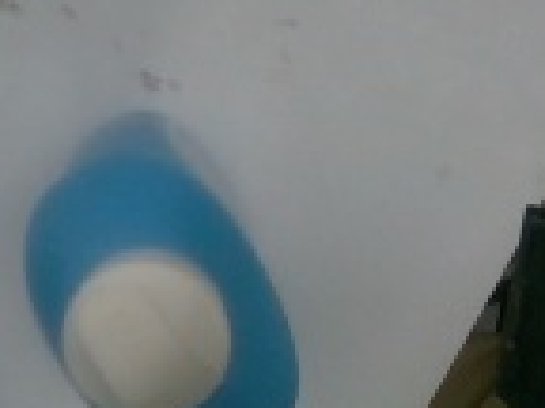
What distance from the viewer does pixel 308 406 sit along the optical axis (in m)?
0.366

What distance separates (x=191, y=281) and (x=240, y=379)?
35 mm

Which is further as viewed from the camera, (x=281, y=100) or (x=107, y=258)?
(x=281, y=100)

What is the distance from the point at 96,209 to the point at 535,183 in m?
0.227

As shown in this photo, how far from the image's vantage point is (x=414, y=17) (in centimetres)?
34.6

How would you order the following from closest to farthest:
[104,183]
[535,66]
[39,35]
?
[104,183], [39,35], [535,66]

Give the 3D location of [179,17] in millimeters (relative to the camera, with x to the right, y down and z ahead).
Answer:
(-38, -76, 334)

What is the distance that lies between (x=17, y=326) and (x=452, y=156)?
7.64 inches

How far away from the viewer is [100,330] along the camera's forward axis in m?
0.153

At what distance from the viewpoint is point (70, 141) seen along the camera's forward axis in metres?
0.337

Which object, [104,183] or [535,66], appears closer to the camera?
[104,183]

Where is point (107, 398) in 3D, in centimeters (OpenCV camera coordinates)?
(-3.2, 3.8, 15.9)

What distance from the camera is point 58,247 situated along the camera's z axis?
181mm

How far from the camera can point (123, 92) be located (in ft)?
1.103

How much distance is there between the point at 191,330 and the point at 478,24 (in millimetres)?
234

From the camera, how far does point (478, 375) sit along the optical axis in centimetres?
51.6

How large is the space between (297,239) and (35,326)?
0.385ft

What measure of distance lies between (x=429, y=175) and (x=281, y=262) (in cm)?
6.8

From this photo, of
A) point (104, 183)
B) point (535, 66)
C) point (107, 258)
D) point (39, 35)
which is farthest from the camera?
point (535, 66)

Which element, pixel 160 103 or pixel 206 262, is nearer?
pixel 206 262

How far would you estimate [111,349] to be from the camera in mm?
154

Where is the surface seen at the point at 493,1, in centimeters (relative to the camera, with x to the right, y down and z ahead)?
(8.3, -7.9, 34.9)

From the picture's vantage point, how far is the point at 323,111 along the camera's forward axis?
0.348 m
